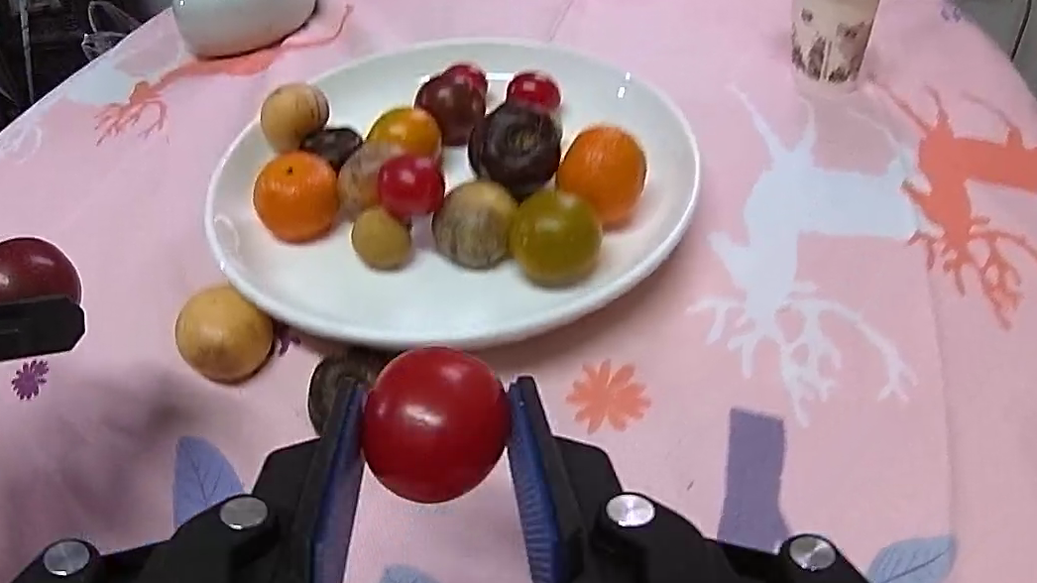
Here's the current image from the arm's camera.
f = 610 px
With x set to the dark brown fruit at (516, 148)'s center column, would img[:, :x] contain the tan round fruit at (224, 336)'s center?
Yes.
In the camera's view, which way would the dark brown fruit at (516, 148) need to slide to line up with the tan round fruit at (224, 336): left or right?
Left.
